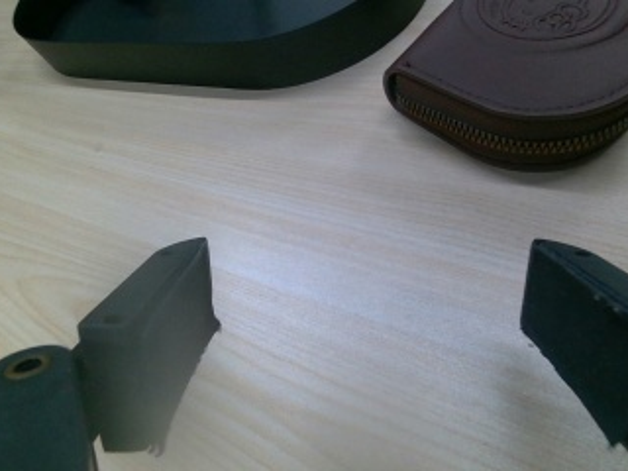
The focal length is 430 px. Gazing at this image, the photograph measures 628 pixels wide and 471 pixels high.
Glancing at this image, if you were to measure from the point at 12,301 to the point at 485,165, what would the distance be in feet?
0.708

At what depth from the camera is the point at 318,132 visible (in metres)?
0.195

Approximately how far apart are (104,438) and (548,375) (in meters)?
0.112

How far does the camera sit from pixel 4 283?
0.208 m

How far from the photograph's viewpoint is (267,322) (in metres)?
0.155

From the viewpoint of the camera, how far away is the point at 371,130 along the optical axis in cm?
18.6

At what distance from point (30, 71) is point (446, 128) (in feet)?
1.026

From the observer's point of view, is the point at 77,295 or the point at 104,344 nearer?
the point at 104,344

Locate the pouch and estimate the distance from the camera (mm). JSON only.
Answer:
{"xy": [542, 79], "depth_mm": 137}

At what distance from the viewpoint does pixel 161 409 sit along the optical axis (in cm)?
7.6

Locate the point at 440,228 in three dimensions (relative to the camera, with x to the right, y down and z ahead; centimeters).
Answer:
(4.6, -0.2, 15.2)

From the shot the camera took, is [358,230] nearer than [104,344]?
No

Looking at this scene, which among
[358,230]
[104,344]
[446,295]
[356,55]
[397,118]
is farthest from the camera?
[356,55]

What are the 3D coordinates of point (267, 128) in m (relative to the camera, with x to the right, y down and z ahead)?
(-0.022, -0.052, 0.207)

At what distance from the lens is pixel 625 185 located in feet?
0.456

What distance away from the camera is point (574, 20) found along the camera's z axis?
0.146 meters

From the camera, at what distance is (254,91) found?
225 millimetres

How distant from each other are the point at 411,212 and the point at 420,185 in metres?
0.013
